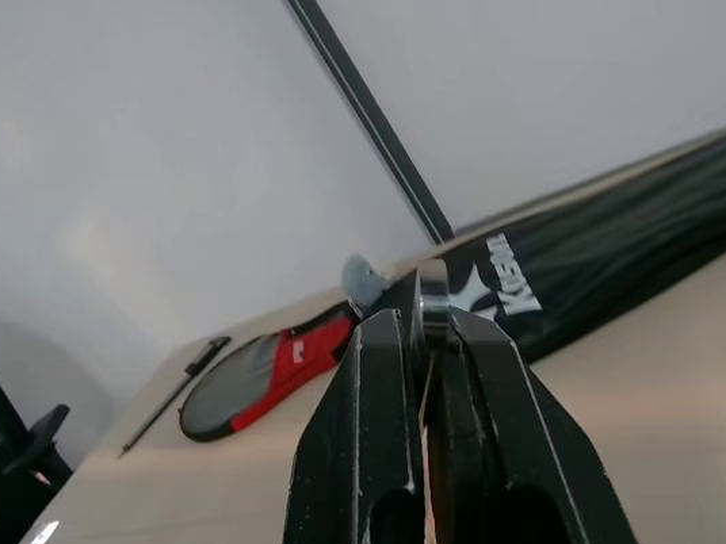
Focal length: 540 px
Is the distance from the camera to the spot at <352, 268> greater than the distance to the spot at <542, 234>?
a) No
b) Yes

b

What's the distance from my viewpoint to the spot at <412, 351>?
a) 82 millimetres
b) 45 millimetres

a

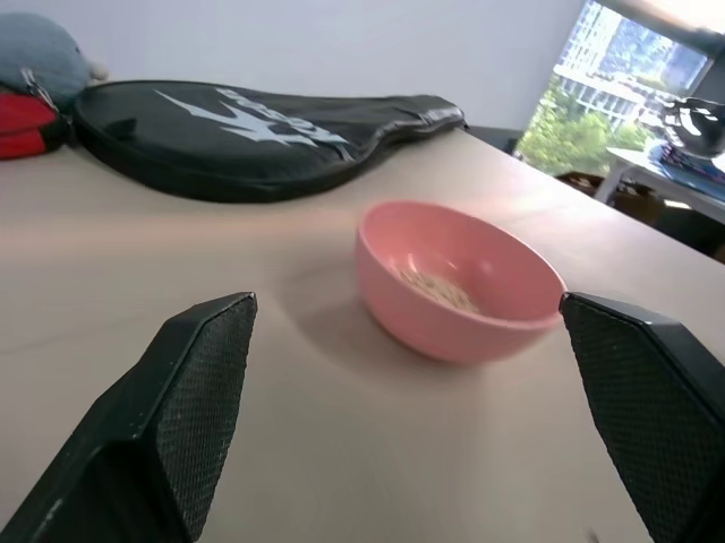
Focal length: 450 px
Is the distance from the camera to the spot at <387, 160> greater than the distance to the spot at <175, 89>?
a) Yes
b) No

a

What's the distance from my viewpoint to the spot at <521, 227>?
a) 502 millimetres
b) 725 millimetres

a

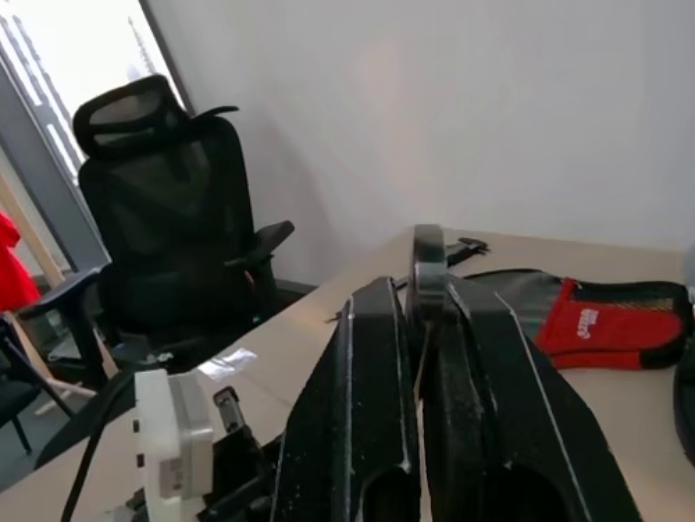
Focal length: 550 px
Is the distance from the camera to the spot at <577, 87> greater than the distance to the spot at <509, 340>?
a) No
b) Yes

b

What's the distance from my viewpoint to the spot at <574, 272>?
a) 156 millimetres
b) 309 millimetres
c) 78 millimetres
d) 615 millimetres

d

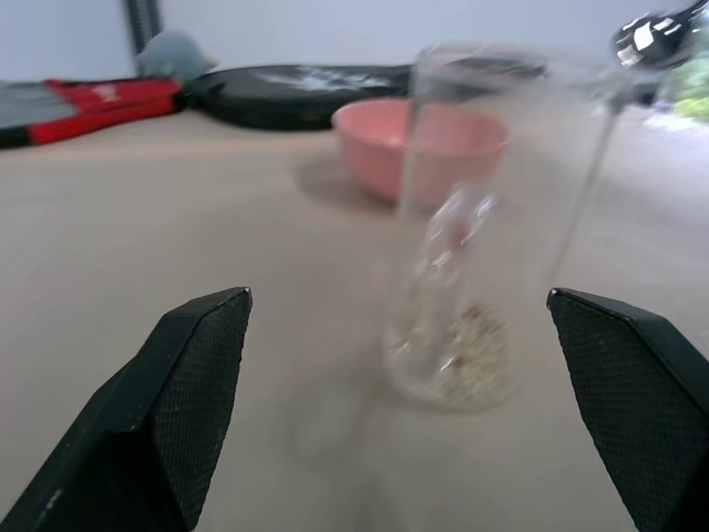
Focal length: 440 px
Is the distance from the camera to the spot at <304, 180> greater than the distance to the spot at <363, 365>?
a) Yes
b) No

a

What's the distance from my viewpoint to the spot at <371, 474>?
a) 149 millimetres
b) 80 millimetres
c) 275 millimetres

a

